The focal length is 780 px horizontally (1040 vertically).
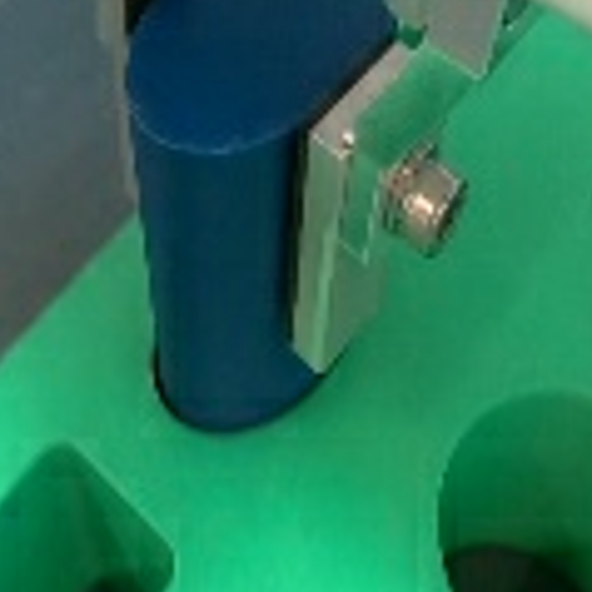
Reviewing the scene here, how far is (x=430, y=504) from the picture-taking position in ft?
0.498

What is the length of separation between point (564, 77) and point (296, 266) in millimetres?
122

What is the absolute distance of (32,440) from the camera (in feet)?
0.505

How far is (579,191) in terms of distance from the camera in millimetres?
197

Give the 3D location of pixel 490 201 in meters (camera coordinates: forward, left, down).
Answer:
(0.194, -0.046, -0.016)

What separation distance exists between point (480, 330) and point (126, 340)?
0.077 metres

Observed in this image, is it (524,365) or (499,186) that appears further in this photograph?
(499,186)

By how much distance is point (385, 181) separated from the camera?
0.111 m

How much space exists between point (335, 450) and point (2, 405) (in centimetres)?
7.0

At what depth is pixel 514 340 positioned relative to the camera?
173mm

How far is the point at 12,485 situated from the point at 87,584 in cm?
4.0

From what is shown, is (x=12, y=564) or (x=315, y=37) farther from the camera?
(x=12, y=564)

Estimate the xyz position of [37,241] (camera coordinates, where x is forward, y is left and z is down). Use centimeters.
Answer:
(25.0, 8.5, -1.4)

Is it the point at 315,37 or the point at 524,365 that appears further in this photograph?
the point at 524,365

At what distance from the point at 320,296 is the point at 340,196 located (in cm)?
1.6

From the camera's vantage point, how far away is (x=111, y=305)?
17.3cm

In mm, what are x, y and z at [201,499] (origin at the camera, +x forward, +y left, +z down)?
(149, 19, 30)

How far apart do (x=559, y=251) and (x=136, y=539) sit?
0.108 meters

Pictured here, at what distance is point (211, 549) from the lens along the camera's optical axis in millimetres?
144

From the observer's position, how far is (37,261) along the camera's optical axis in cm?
24.6

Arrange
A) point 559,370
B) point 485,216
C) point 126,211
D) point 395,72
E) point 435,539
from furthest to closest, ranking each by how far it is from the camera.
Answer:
point 126,211 > point 485,216 > point 559,370 > point 435,539 > point 395,72

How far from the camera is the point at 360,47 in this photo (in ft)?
0.395

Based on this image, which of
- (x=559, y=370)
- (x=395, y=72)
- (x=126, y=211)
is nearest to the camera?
(x=395, y=72)
